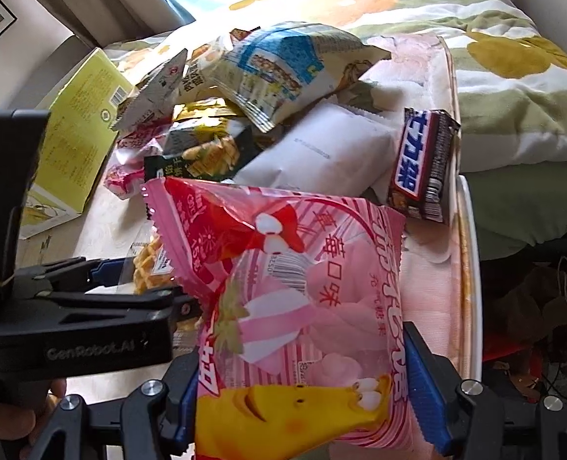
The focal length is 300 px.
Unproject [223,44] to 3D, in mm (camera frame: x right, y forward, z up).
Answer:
(-67, 274, 199)

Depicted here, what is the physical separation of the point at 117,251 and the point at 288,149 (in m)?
0.21

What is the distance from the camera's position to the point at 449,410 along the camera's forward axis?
0.200 feet

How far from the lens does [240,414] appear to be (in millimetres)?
69

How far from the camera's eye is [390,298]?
96 millimetres

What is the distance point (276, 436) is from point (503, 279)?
598 millimetres

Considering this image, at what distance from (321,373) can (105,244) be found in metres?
0.30

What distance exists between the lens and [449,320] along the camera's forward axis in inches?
5.31

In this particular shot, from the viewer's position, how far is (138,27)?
133.7 cm

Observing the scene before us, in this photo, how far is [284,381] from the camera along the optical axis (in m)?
0.07

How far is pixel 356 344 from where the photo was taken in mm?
84

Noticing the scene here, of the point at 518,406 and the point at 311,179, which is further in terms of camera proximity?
the point at 311,179

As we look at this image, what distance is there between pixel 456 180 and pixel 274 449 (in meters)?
0.15

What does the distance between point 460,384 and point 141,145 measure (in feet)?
1.09

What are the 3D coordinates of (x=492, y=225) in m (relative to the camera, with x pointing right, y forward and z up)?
(0.345, 0.415, 0.014)

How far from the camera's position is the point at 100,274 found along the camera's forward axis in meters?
0.16

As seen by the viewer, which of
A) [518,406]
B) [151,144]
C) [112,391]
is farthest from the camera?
[151,144]

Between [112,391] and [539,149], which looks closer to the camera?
[112,391]

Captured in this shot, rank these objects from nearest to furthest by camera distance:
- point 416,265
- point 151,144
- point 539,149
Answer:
point 416,265 → point 151,144 → point 539,149

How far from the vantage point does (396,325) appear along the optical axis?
9.4 cm

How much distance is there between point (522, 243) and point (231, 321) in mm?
574

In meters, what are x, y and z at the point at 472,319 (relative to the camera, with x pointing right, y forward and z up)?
(0.076, 0.101, -0.035)

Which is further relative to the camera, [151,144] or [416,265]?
[151,144]
